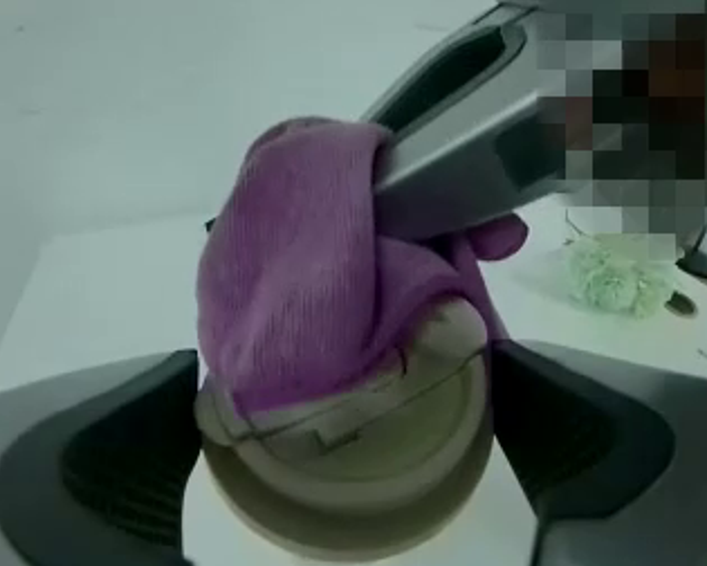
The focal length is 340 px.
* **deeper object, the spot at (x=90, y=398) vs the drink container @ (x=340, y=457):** the drink container @ (x=340, y=457)
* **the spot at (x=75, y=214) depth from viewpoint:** 0.442 m
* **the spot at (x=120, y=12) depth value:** 0.300 m
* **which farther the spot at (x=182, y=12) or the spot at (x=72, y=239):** the spot at (x=72, y=239)
